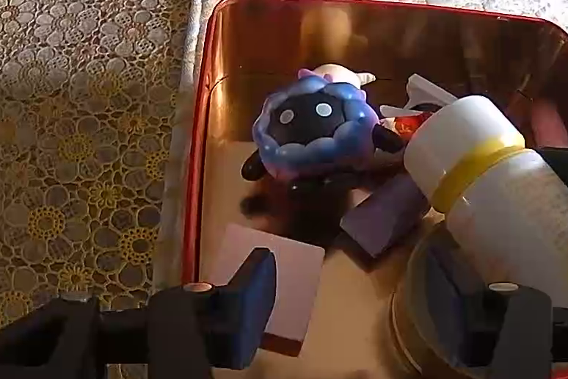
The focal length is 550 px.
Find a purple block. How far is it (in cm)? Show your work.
Location: (382, 221)
Edges: (369, 195), (403, 238)
Size in the image = sqrt((403 - 369)^2 + (238 - 195)^2) = 55 px
True size: about 2.3 cm
Distance from the camera = focal length * true size / size in the image = 550 * 2.3 / 55 = 23.0 cm
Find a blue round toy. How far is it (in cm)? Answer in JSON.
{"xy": [316, 129], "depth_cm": 21.3}
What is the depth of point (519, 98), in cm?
30.2
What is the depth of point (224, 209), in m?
0.240
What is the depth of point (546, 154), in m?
0.193
